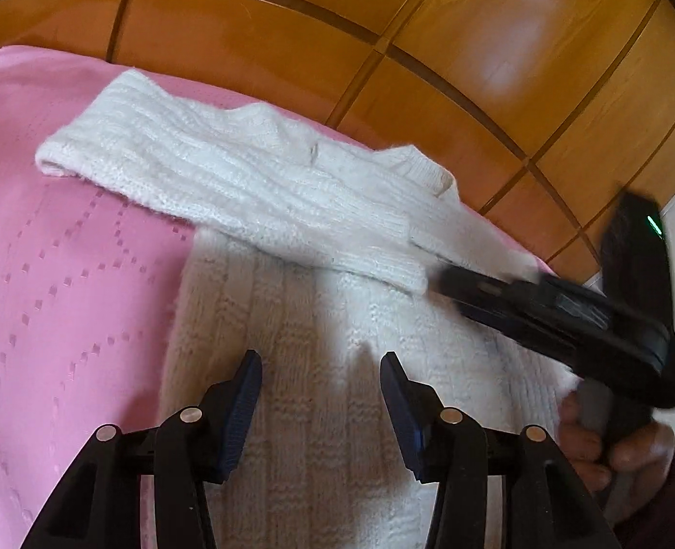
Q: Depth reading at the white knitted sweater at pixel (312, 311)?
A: 14.7 centimetres
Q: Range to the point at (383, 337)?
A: 16.0 centimetres
